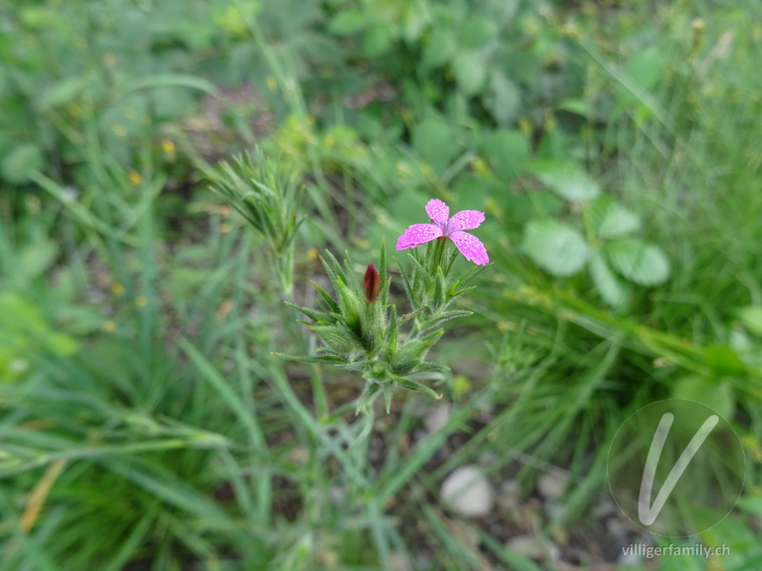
<question>I'm wondering how far the pink flower at [448, 231] is from the broad green leaf at [567, 180]. (Unit: centimeters) A rough figure will do.</question>
<answer>approximately 11 cm</answer>
